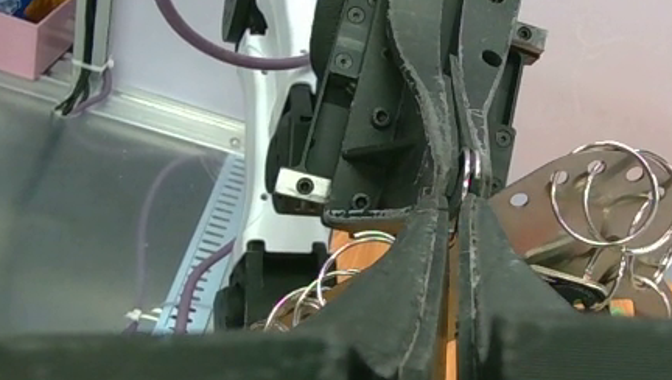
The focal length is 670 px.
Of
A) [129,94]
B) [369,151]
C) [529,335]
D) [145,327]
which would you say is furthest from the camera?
[129,94]

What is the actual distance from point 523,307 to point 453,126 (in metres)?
0.092

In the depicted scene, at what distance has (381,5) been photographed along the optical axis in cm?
22.8

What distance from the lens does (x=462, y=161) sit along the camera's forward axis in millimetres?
157

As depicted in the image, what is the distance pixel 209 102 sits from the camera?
79.1 centimetres

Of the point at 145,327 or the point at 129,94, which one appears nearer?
the point at 145,327

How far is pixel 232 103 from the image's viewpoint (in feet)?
2.581

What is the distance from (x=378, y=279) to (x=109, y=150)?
67.6cm

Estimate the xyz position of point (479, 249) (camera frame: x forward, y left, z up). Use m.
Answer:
(0.108, -0.024, -0.010)

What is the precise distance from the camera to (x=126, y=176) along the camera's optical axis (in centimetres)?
71.2

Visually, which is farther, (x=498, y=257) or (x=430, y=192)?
(x=430, y=192)

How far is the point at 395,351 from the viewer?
2.86 inches

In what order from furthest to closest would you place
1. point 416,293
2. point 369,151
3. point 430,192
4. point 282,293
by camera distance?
point 282,293
point 369,151
point 430,192
point 416,293

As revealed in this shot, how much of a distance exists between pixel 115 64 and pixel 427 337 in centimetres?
75.4

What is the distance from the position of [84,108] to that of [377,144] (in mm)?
618

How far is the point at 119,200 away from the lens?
0.688 m

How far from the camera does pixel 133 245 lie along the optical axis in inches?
25.86

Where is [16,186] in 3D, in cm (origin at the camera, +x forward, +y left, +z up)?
(67.0, 28.7, 0.6)

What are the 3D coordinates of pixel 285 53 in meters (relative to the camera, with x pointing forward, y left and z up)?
(0.460, 0.033, 0.093)

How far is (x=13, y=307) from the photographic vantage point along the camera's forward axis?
58.5cm

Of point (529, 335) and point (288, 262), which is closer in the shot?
point (529, 335)

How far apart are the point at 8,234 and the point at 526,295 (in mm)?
622

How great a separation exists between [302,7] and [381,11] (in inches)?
9.81
